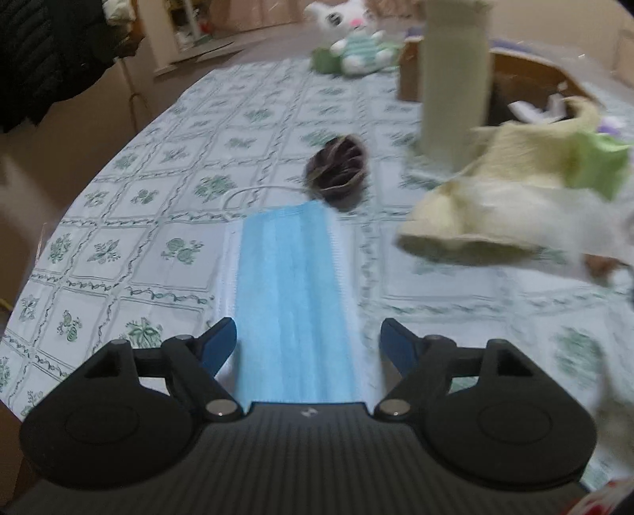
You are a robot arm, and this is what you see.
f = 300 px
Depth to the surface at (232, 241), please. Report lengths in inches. The depth is 9.0 inches.
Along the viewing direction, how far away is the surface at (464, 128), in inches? Looks like 8.9 inches.
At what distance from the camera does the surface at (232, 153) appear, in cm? The camera is 32.6 centimetres from the surface at (232, 153).
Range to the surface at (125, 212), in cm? Around 28.9 centimetres.
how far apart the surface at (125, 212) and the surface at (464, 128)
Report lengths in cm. About 36.2 centimetres apart.
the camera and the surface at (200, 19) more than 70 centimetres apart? Yes.
